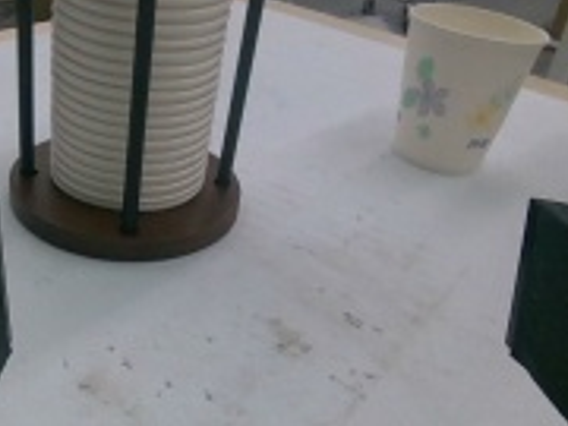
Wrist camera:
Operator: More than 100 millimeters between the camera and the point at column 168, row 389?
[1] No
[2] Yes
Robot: [2] Yes
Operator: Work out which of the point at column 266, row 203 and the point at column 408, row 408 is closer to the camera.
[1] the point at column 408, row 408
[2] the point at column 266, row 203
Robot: [1] the point at column 408, row 408
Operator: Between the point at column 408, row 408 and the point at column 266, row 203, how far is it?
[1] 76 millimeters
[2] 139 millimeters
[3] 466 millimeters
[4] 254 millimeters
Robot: [2] 139 millimeters
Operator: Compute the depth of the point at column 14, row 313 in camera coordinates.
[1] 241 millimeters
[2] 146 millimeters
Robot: [1] 241 millimeters
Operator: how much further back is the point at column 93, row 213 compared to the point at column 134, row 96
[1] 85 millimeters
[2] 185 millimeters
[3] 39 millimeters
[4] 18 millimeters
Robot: [3] 39 millimeters
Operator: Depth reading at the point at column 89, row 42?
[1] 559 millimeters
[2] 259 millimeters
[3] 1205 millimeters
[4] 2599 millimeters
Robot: [2] 259 millimeters
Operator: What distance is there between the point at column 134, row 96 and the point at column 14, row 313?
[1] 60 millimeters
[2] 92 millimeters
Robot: [2] 92 millimeters
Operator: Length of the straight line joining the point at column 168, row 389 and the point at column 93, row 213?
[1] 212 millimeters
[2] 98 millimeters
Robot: [2] 98 millimeters
